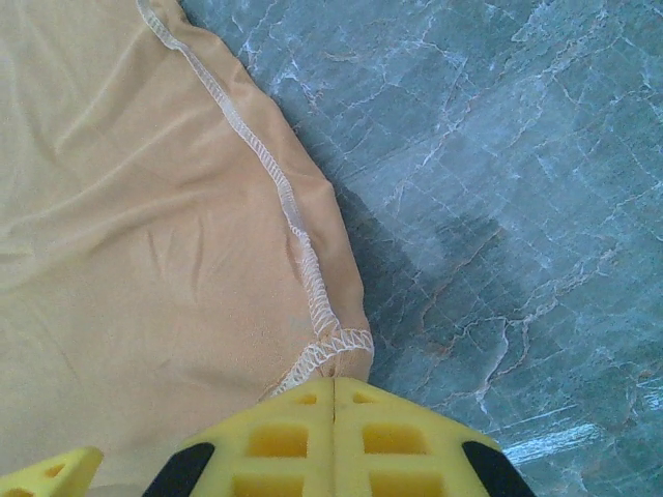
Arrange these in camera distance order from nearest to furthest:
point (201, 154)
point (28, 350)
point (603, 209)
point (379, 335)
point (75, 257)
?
point (603, 209) → point (379, 335) → point (201, 154) → point (75, 257) → point (28, 350)

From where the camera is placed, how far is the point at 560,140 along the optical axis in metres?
0.178

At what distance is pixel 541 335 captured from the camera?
0.181m

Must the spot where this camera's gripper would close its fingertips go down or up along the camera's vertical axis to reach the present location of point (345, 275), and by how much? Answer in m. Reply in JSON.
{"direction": "up", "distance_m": 0.021}

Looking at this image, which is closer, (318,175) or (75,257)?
(318,175)

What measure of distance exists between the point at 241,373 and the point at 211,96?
0.157m

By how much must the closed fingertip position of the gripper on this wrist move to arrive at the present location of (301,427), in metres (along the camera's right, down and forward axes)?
(-0.006, -0.003, -0.023)

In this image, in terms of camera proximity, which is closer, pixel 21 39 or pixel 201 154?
pixel 201 154

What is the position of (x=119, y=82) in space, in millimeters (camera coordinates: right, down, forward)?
(-138, -104, 256)

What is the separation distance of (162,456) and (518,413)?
0.680 feet

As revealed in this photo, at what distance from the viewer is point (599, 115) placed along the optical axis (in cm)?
17.4

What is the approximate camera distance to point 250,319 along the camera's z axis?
224mm

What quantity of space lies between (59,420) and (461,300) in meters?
0.275

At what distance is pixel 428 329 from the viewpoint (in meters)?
0.197

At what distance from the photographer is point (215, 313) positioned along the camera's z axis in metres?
0.231

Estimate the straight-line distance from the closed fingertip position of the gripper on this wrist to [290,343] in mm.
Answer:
125

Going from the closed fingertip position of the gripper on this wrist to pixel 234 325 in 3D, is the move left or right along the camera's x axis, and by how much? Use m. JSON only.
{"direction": "left", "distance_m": 0.057}

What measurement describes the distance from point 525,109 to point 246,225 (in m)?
0.151

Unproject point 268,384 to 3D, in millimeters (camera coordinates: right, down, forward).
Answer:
(-37, 76, 221)

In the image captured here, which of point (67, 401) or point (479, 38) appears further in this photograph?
point (67, 401)

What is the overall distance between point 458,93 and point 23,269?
1.003ft

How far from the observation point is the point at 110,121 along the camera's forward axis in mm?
258

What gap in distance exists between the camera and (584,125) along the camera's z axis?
0.576ft

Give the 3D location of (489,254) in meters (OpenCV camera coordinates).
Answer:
(0.071, 0.004, 0.188)

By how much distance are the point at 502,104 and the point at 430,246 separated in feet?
0.242

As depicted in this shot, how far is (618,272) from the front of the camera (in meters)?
0.172

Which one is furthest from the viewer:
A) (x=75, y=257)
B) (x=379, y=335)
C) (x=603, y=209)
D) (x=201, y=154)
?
(x=75, y=257)
